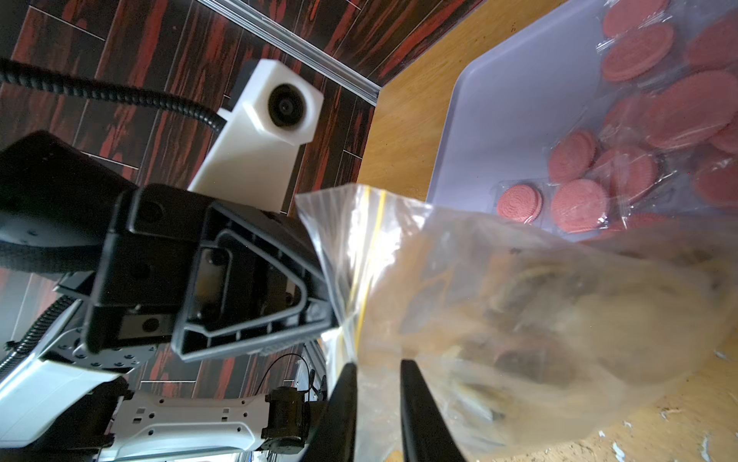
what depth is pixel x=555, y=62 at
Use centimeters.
29.3
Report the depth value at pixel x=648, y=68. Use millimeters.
209
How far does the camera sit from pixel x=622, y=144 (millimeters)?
207
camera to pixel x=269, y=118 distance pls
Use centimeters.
12.8
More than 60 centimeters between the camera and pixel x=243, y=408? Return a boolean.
False
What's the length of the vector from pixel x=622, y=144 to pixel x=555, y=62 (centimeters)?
14.2
